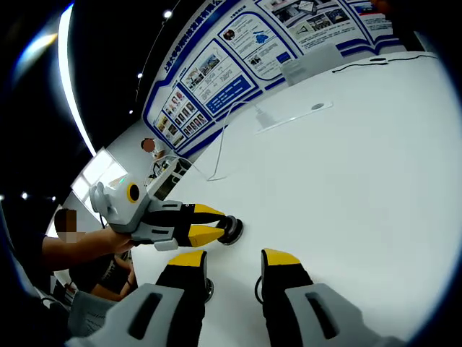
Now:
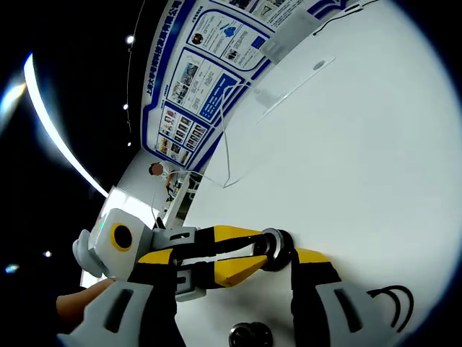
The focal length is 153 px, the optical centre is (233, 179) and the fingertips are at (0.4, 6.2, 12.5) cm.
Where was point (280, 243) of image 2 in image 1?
[234, 225]
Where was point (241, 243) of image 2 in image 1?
[210, 218]
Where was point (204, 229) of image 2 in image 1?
[188, 204]
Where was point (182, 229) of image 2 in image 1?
[172, 201]
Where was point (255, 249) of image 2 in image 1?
[218, 224]
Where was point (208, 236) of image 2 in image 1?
[190, 209]
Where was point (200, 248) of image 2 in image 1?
[182, 214]
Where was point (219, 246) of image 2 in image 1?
[195, 216]
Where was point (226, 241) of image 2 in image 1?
[201, 213]
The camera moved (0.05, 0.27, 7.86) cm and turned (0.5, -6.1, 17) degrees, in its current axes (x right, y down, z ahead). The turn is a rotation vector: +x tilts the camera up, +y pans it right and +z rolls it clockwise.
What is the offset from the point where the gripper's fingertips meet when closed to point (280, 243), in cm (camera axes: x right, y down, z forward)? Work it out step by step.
Match in image 1: (234, 225)
Lens distortion: too large to triangulate
Estimated depth ≈ 11.9 cm
Right of the camera ≈ 4.0 cm
Down from the camera ≈ 5.5 cm
From the fingertips = (right, down, depth) − fingertips = (4.0, 5.5, 11.9) − (0.4, 6.2, 12.5) = (3.6, -0.7, -0.6) cm
Between the fingers? maybe
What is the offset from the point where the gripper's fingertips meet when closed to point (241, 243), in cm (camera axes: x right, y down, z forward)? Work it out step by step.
Match in image 1: (210, 218)
Lens distortion: too large to triangulate
Estimated depth ≈ 13.8 cm
Right of the camera ≈ 0.7 cm
Down from the camera ≈ 6.1 cm
From the fingertips = (right, down, depth) − fingertips = (0.7, 6.1, 13.8) − (0.4, 6.2, 12.5) = (0.3, -0.1, 1.3) cm
Between the fingers? maybe
